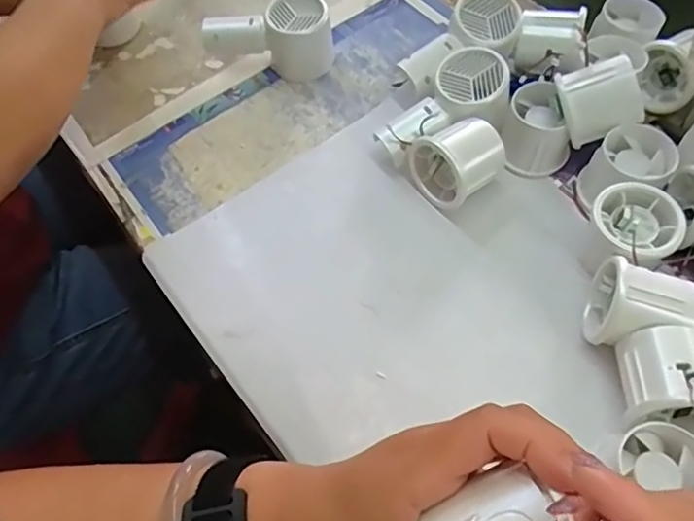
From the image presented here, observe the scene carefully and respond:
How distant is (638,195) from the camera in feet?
1.303

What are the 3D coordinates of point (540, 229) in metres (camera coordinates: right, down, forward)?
(0.144, -0.023, 0.435)

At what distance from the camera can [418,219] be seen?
1.479ft

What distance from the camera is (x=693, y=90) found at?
46.1 cm

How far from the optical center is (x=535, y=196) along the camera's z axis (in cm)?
44.8

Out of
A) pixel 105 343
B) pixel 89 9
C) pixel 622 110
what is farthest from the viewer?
pixel 105 343

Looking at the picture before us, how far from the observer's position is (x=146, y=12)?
1.982 feet

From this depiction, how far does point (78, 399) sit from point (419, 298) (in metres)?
0.429

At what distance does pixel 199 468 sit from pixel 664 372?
0.863 feet

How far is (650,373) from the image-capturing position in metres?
0.335

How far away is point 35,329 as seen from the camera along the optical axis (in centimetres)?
59.0

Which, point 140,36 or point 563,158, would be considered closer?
point 563,158

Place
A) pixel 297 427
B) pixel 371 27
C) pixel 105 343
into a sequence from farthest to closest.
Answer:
pixel 105 343
pixel 371 27
pixel 297 427

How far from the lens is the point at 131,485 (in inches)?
12.08

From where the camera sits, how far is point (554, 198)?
0.443 meters

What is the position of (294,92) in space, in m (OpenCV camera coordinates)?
(-0.048, -0.154, 0.538)

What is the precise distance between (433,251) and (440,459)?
0.218 metres

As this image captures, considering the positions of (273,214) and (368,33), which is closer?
(273,214)

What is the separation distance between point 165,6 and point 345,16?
0.192 metres

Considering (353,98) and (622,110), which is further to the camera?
(353,98)

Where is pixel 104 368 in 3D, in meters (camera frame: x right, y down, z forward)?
(-0.268, 0.120, 0.645)

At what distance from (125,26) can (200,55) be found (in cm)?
9.3

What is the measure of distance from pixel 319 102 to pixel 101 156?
19.7cm
